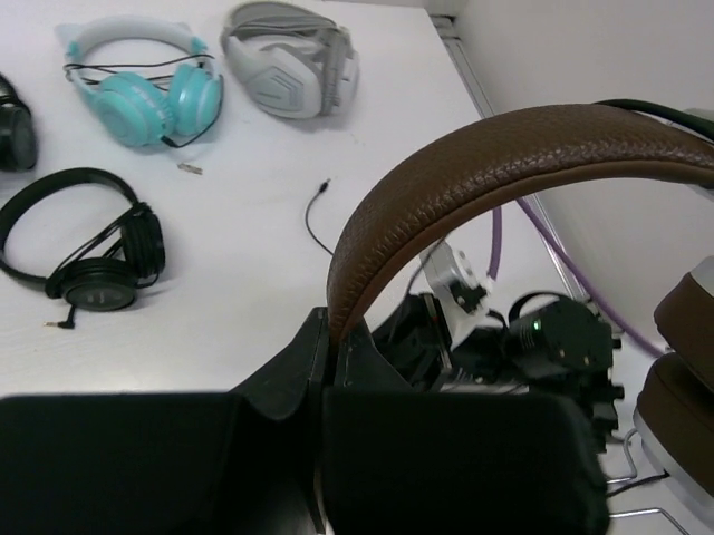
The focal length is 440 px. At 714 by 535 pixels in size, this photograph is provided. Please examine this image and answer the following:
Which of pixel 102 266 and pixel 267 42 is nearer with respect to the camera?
pixel 102 266

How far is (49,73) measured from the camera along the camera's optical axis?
53.6 cm

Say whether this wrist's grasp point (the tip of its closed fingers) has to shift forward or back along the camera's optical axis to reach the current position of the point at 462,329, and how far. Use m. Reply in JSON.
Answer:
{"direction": "forward", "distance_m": 0.209}

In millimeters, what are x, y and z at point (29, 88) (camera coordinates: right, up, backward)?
(-392, 219, -519)

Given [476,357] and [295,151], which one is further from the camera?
[295,151]

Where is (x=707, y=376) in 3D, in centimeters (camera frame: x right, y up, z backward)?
(12.0, -3.6, -14.8)

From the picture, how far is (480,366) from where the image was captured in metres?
0.390

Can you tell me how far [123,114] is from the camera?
0.488m

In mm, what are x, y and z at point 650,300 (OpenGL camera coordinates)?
(486, -48, -718)

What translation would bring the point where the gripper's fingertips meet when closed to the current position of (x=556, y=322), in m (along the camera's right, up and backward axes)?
(0.163, -0.024, -0.194)

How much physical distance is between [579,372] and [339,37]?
54.8cm

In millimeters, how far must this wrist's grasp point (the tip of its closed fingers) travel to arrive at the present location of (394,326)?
243

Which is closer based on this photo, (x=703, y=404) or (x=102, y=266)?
(x=703, y=404)

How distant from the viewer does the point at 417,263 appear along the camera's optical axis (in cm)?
65.2

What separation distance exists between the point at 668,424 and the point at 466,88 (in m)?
0.805

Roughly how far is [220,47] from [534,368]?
0.620 meters

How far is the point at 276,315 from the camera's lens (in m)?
0.541

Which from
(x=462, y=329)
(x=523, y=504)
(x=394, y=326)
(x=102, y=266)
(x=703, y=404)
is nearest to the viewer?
(x=523, y=504)

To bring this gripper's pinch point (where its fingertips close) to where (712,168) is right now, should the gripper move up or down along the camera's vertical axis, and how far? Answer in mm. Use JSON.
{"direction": "up", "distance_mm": 38}

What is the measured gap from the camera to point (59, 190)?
492 millimetres

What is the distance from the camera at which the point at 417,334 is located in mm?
358

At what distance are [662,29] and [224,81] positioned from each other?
24.73 inches

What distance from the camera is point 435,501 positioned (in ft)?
0.097

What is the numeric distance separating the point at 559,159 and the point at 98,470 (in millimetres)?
93

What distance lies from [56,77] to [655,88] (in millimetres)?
816

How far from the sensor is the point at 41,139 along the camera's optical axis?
1.655 ft

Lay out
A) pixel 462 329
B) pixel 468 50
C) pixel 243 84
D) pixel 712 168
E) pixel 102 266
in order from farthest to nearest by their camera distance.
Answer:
pixel 468 50, pixel 243 84, pixel 102 266, pixel 462 329, pixel 712 168
